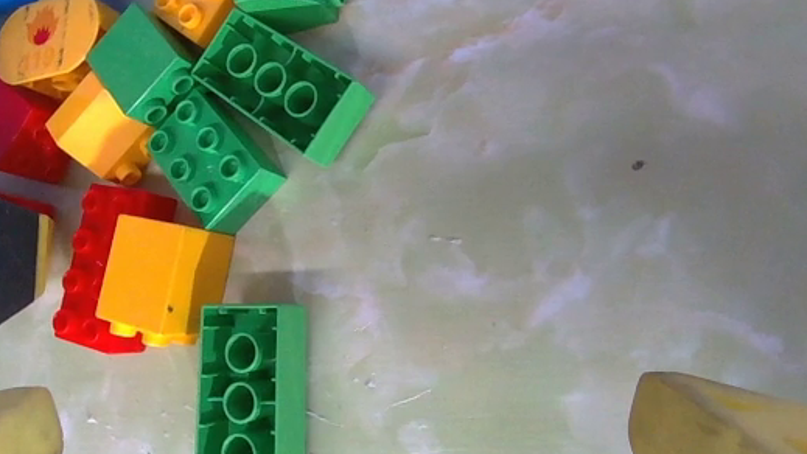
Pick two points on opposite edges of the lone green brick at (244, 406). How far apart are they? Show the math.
Actual span ≈ 3.6 cm
Endpoints: (198, 404), (305, 409)
Span in the image = √((305 - 198)² + (409 - 404)²) = 107 px
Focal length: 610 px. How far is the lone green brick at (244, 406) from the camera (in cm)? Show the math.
Depth = focal length × actual span / span in the image = 610 × 3.6 / 107 = 20.5 cm
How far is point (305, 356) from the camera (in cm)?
21.5
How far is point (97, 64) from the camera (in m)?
0.25
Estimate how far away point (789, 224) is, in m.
0.17
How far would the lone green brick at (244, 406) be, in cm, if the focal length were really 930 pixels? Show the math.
Depth = focal length × actual span / span in the image = 930 × 3.6 / 107 = 31.3 cm
